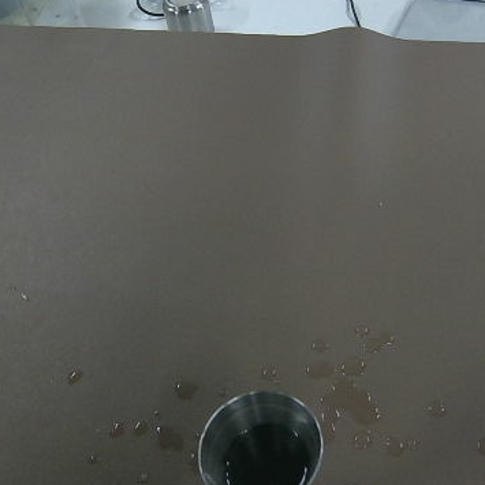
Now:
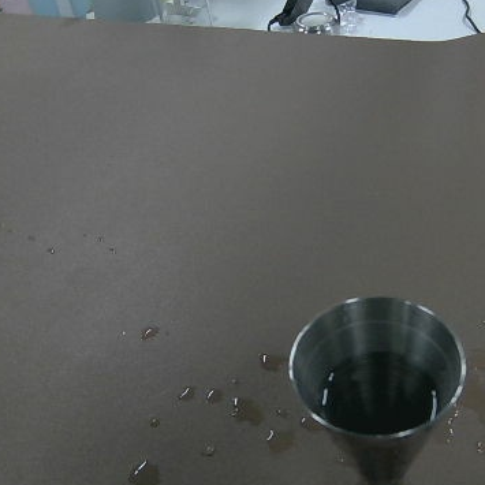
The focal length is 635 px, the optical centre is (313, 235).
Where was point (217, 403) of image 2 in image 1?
[144, 434]
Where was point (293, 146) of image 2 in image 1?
[178, 167]
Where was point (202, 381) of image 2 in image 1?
[129, 417]
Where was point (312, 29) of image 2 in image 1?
[182, 9]
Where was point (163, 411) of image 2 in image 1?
[99, 449]
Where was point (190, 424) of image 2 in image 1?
[124, 457]
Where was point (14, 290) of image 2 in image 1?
out of view
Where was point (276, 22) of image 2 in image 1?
out of view
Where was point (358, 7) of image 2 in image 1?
out of view
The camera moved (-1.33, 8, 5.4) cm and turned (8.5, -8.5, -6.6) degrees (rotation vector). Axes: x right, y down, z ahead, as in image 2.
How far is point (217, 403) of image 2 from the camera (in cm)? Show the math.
Same point in image 1: (144, 434)
Lens distortion: small
With the camera's turn undone = (144, 434) rotated by (-8.5, 8.5, 6.6) degrees = (207, 519)
Shift in y = 519 − 403 = 116 px
Pixels from centre = 519 − 235 = 284 px
Depth = (focal length × move down − pixels from centre × move ahead) / shift = (635 × 8 − 284 × 5.4) / 116 = (5080 − 1533.6) / 116 = 3546.4 / 116 = 30.6 cm
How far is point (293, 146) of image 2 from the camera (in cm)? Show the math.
Same point in image 1: (178, 167)
Lens distortion: small
With the camera's turn undone = (178, 167) rotated by (-8.5, 8.5, 6.6) degrees = (278, 253)
Shift in y = 253 − 146 = 107 px
Pixels from centre = 253 − 235 = 18 px
Depth = (focal length × move down − pixels from centre × move ahead) / shift = (635 × 8 − 18 × 5.4) / 107 = (5080 − 97.2) / 107 = 4982.8 / 107 = 46.6 cm
